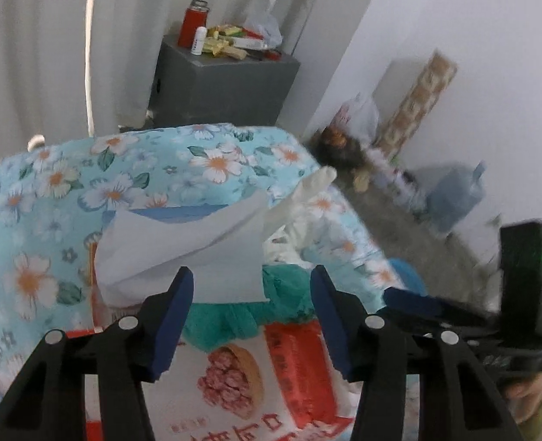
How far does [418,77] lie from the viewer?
1108 millimetres

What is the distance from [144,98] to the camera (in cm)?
88.4

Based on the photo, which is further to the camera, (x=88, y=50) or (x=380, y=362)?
(x=88, y=50)

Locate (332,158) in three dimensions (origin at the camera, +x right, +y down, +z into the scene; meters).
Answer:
(0.308, -0.302, 1.272)

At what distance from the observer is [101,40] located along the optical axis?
1.860ft

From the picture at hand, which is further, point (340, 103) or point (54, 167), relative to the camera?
point (340, 103)

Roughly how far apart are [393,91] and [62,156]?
1.631 meters

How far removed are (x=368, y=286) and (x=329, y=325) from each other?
0.853 ft

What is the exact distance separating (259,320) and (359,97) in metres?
1.488

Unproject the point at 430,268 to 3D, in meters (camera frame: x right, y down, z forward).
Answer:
(0.792, 0.244, 1.131)

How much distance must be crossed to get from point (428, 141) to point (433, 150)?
0.206ft

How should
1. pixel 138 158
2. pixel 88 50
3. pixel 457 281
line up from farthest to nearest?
pixel 457 281 → pixel 88 50 → pixel 138 158

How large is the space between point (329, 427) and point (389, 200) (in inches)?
52.14

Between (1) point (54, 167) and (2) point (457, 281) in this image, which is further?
(2) point (457, 281)

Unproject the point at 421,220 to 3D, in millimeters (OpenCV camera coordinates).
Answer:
(856, 9, 1337)

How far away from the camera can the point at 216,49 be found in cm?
78.1

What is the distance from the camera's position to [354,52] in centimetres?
102.4

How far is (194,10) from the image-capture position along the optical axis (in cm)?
68.1

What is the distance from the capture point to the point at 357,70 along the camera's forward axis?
1.159 metres

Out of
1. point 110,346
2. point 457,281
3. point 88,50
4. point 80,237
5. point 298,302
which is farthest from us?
point 457,281

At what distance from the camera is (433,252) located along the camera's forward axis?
1209mm

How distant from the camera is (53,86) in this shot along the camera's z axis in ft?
1.880

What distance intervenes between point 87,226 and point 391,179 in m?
1.383
